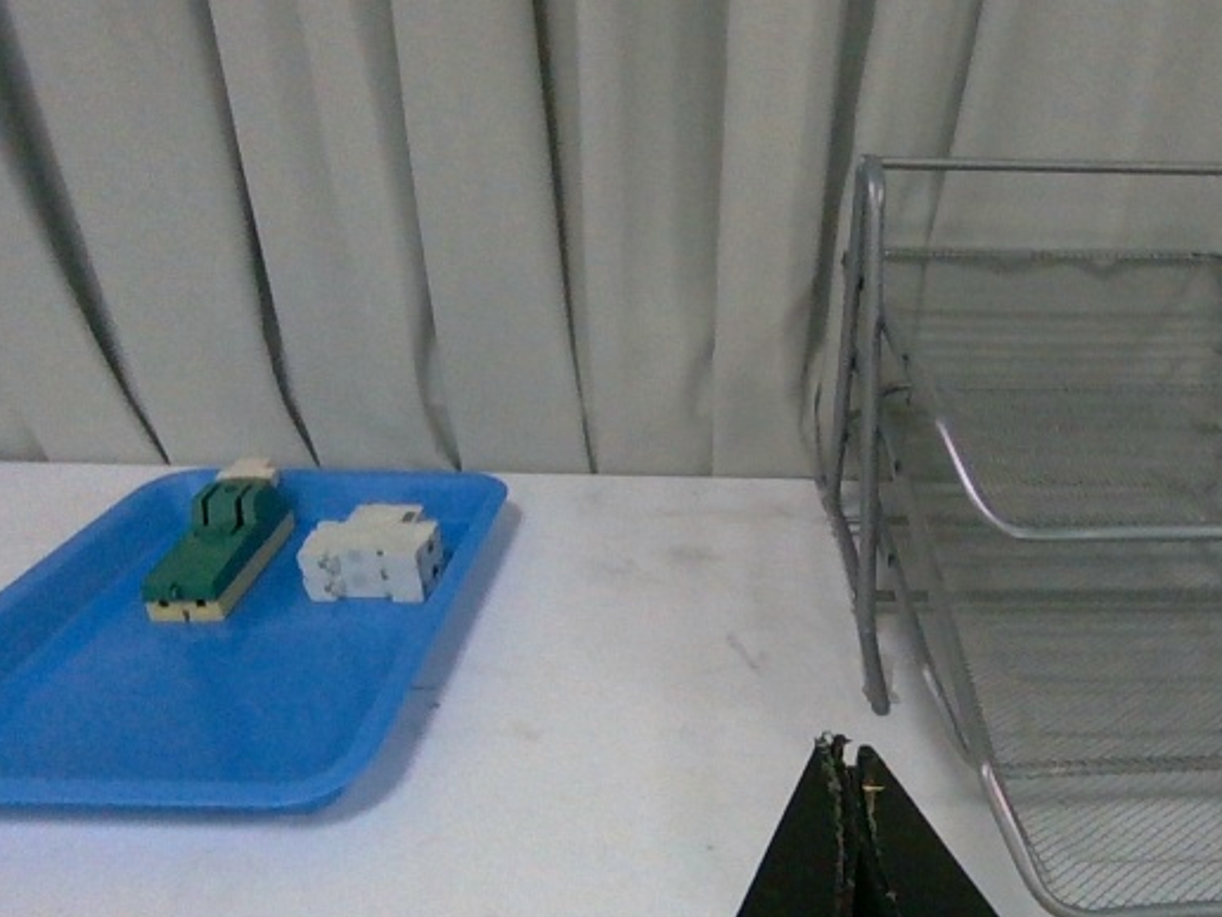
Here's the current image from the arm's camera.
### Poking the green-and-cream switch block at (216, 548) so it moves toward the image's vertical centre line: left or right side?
Left.

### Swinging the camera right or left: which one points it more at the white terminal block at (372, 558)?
Left.

